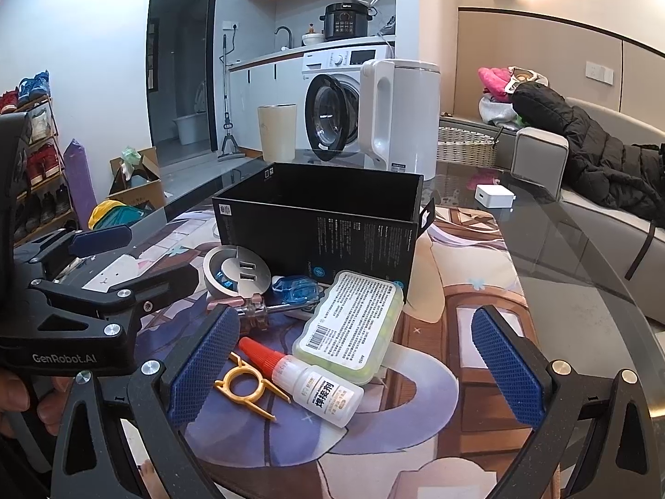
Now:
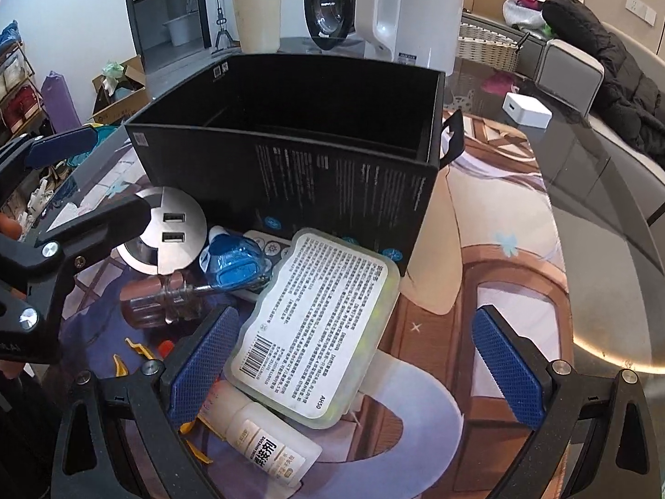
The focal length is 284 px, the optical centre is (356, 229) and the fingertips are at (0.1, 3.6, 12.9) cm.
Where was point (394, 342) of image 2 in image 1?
[403, 338]
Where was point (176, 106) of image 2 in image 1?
[244, 194]
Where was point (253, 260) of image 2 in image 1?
[313, 285]
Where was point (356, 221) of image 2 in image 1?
[374, 263]
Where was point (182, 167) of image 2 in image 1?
[255, 232]
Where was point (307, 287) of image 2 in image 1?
[348, 298]
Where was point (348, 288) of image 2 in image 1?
[373, 298]
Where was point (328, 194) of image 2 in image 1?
[359, 246]
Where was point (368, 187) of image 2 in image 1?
[382, 239]
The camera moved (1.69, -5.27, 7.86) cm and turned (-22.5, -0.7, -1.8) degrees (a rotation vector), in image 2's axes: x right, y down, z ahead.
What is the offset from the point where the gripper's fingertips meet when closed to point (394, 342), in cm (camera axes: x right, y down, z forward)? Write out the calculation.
In image 1: (403, 338)
Lens distortion: small
Corrected for the turn = (403, 338) rotated by (22.5, 0.7, 1.8) degrees = (402, 223)
Shift in y = 223 - 342 = -119 px
Pixels from centre = 223 - 229 = -6 px
Depth = (focal length * move down - pixels from centre * move ahead) / shift = (284 * (-5.27) - (-6) * 7.86) / (-119) = (-1496.68 - (-47.16)) / (-119) = -1449.52 / (-119) = 12.2 cm
Right of the camera ~ 1.8 cm
Down from the camera ~ 5.2 cm
From the fingertips = (right, down, depth) - fingertips = (1.8, 5.2, 12.2) - (0.1, 3.6, 12.9) = (1.7, 1.6, -0.7) cm
Would the fingertips close on that exact spot? maybe
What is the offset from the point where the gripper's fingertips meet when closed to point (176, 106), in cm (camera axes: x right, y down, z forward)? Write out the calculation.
In image 1: (244, 194)
Lens distortion: too large to triangulate
Depth by eye ~ 15.5 cm
Right of the camera ~ -12.6 cm
Down from the camera ~ -8.6 cm
From the fingertips = (right, down, depth) - fingertips = (-12.6, -8.6, 15.5) - (0.1, 3.6, 12.9) = (-12.7, -12.2, 2.6) cm
Would the fingertips close on that exact spot? no
